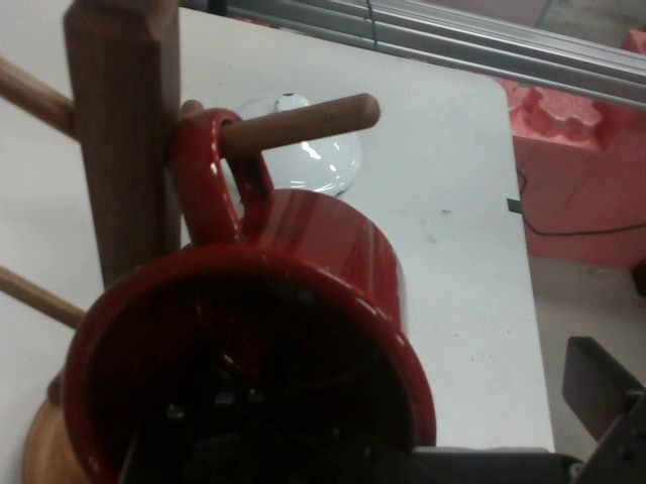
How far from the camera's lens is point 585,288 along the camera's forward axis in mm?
1393

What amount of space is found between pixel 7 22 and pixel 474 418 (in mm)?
600

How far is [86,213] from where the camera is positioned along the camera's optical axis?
19.99 inches

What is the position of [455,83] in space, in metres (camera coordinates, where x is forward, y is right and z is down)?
(0.727, 0.156, -0.188)

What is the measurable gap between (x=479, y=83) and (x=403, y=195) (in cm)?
23.3

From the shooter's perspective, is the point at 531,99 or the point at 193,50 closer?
the point at 193,50

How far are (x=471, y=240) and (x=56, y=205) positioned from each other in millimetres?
364

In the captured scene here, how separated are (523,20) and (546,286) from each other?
583mm

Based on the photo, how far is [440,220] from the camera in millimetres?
578

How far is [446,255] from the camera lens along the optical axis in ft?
1.807

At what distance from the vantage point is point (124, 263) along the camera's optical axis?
19.7 centimetres

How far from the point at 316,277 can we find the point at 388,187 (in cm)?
45.6

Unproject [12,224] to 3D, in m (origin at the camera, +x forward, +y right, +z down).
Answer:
(0.487, -0.246, -0.013)

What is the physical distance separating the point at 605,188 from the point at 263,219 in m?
1.201

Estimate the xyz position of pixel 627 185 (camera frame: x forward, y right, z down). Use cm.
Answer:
(121.8, 59.9, -11.2)

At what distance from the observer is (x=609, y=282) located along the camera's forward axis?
1418mm

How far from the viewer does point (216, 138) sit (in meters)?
0.168

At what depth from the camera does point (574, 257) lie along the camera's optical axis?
142.0 cm

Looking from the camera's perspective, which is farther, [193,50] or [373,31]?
[373,31]

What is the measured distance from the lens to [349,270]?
0.508 ft

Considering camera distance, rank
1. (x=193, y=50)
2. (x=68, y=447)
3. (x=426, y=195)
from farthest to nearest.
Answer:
1. (x=193, y=50)
2. (x=426, y=195)
3. (x=68, y=447)

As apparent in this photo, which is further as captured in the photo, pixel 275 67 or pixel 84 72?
pixel 275 67

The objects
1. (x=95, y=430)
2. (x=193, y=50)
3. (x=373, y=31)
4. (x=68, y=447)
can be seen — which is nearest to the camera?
(x=95, y=430)
